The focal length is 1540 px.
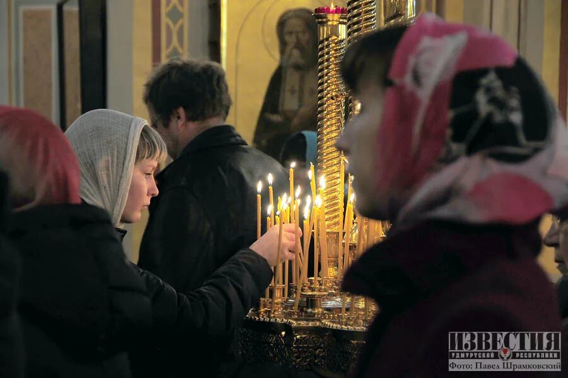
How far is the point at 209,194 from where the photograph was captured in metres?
4.03

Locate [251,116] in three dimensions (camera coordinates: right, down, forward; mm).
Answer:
(-190, -423, 9001)

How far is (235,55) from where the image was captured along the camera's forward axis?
8.96 metres

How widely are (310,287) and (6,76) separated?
5999 millimetres

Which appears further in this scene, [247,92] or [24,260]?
[247,92]

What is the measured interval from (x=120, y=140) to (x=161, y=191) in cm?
82

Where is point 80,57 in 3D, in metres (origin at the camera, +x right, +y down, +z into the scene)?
(-1.19, -0.77, 8.98)

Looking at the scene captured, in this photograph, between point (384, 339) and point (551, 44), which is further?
point (551, 44)

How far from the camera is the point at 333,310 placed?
3.65 metres

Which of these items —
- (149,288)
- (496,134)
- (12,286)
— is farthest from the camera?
(149,288)

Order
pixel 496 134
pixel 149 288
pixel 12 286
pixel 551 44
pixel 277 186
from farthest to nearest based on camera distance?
pixel 551 44 > pixel 277 186 > pixel 149 288 > pixel 12 286 > pixel 496 134

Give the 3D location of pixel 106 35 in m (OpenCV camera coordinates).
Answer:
(-1.02, -0.89, 8.90)

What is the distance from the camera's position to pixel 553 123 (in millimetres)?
1608

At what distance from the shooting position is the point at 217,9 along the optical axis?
893 cm

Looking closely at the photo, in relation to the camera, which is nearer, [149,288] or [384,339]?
[384,339]

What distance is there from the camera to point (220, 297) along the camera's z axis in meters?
3.29

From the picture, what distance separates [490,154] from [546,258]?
6794mm

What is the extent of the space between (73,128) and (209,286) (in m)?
0.46

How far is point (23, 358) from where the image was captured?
2224mm

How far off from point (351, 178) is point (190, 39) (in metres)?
5.12

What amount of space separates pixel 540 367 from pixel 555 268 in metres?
6.16

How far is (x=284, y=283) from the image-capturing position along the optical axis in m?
3.92

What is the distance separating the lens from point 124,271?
253 centimetres
